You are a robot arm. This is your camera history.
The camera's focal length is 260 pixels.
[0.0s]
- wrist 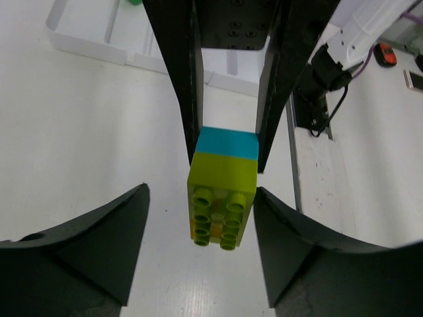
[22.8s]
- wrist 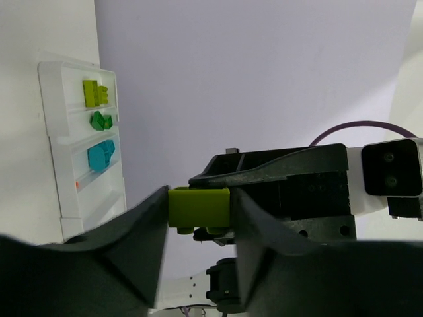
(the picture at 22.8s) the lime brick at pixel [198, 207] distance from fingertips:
19 millimetres
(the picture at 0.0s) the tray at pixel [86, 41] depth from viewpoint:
446 millimetres
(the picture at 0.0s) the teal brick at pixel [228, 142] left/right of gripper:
right
